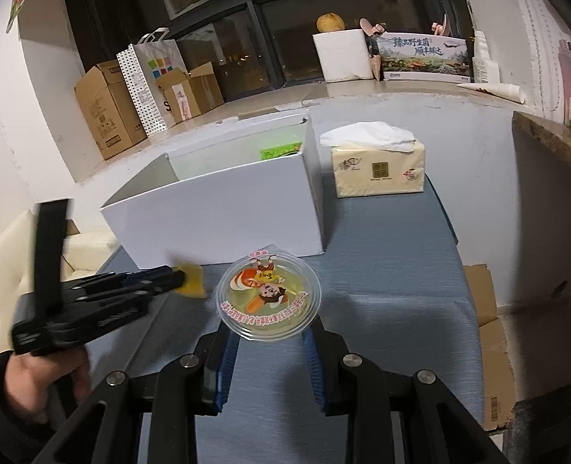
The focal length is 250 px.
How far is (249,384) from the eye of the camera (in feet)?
0.57

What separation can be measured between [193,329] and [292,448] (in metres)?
0.16

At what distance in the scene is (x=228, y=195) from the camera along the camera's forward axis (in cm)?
24.2

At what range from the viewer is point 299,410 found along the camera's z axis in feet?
0.49

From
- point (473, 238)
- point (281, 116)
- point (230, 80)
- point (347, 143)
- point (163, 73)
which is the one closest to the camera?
point (347, 143)

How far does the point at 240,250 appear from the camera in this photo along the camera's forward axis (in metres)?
0.29

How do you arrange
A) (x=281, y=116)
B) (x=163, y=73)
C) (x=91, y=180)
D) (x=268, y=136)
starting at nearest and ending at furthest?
(x=268, y=136)
(x=281, y=116)
(x=91, y=180)
(x=163, y=73)

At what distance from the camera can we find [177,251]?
30.3cm

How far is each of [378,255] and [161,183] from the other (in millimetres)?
386

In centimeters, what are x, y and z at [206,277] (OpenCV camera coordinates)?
(-9.8, 5.6, 29.3)

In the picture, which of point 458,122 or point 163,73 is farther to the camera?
point 163,73

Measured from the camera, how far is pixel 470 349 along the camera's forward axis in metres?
0.15

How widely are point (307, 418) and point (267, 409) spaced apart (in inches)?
1.26

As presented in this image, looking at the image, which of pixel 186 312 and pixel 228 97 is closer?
pixel 186 312

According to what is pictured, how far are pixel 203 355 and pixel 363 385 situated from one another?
55mm

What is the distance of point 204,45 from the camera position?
2.734 ft

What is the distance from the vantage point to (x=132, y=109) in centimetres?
74.7

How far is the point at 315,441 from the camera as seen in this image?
0.418 ft

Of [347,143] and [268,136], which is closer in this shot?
[347,143]

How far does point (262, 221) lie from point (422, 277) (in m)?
0.17

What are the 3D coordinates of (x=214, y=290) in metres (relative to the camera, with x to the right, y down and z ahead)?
(-0.080, 0.067, 0.271)

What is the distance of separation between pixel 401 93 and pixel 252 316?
47.5 cm

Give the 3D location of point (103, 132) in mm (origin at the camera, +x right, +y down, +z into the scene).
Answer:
(-729, -428, 759)
